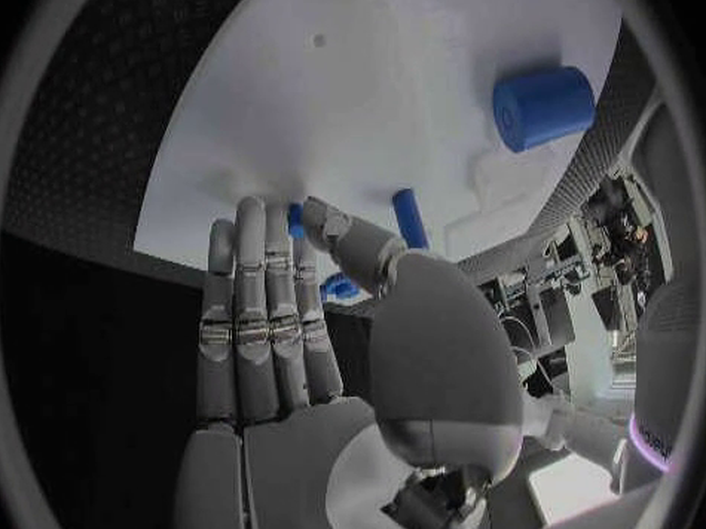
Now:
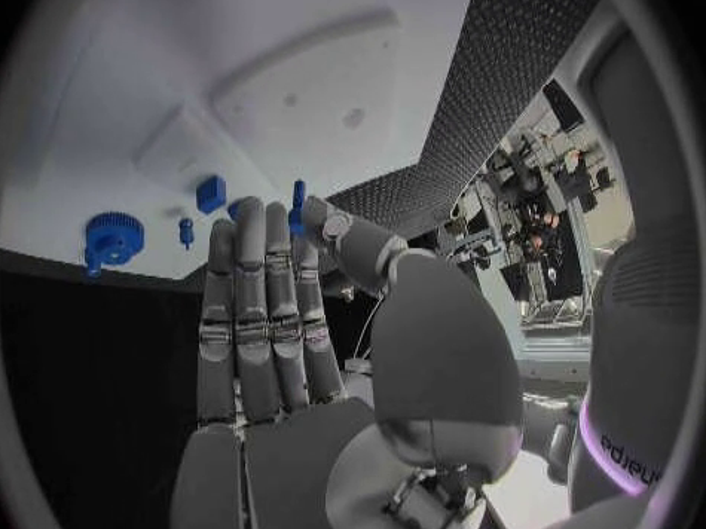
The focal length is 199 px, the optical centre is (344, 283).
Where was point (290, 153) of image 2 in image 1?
[465, 228]
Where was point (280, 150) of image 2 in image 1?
[461, 227]
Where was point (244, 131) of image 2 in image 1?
[449, 218]
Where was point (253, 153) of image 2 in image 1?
[446, 229]
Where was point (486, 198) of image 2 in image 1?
[576, 216]
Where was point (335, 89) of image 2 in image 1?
[504, 197]
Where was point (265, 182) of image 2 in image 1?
[442, 244]
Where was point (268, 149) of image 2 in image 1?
[456, 227]
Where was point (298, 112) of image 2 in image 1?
[482, 209]
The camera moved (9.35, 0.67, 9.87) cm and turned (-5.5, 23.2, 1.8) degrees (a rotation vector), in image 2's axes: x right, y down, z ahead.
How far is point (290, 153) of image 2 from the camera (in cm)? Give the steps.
Same point in image 1: (465, 228)
Lens distortion: too large to triangulate
Depth ~ 14.5 cm
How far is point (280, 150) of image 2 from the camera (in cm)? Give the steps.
Same point in image 1: (461, 227)
Lens distortion: too large to triangulate
Depth ~ 13.8 cm
